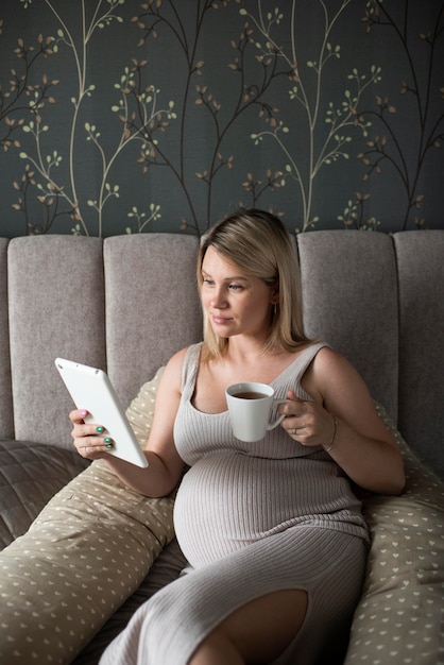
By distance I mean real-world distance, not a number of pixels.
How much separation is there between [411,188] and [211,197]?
2.20 feet

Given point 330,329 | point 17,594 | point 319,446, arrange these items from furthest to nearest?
point 330,329
point 319,446
point 17,594

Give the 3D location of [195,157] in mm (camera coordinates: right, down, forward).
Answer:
(-87, -583, 2119)

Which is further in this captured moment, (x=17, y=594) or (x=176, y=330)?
(x=176, y=330)

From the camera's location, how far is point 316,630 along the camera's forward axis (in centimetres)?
115

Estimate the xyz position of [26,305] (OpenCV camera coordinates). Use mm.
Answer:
(-602, -83, 1949)

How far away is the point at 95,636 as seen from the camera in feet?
4.09

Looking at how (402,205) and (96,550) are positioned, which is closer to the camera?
(96,550)

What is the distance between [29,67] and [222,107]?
0.65m

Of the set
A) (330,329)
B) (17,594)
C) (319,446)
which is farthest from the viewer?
(330,329)

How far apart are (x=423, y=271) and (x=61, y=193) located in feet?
4.01

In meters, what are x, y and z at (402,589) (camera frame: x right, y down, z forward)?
(0.33, 0.47, 1.17)

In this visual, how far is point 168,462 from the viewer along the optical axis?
1573 millimetres

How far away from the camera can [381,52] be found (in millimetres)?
2045

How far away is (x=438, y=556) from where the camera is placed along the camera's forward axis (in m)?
1.26

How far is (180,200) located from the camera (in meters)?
2.15

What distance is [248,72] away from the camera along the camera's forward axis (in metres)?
2.06

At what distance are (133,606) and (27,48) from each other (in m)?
1.75

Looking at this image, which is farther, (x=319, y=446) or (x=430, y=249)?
(x=430, y=249)

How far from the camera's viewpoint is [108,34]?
2.06 metres

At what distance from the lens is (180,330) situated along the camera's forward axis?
1919 mm

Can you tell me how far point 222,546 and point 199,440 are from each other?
258 mm

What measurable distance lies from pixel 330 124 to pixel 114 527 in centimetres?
143
